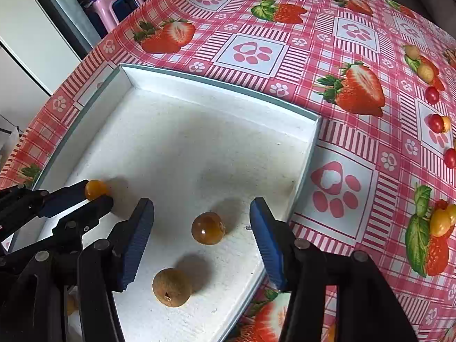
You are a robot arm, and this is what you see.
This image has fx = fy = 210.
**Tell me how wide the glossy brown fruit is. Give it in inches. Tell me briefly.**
A gripper closing on the glossy brown fruit needs an opening of about 0.9 inches.

